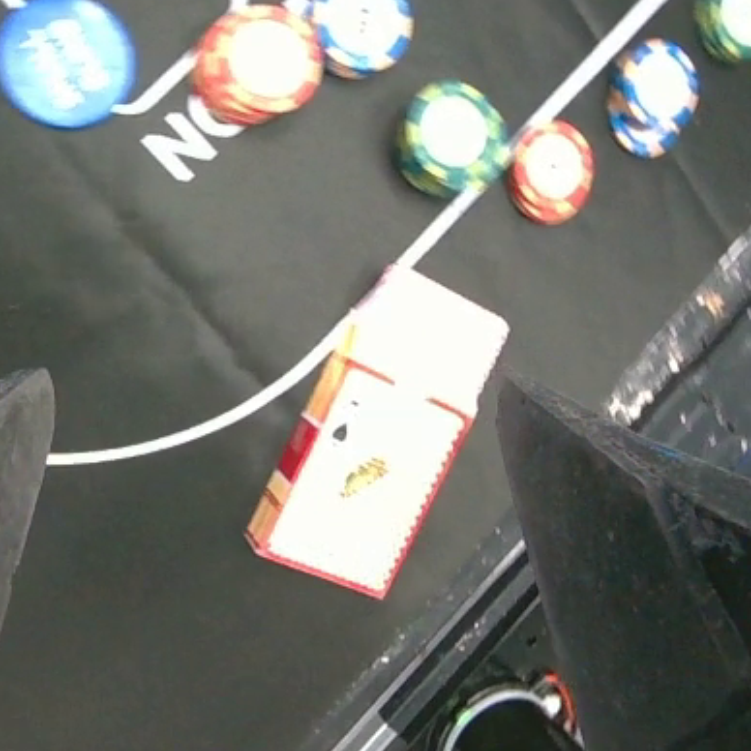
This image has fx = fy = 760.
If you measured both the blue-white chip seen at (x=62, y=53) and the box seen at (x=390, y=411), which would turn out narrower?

the blue-white chip

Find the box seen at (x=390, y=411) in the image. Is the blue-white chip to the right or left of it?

left

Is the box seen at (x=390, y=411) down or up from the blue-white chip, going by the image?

down

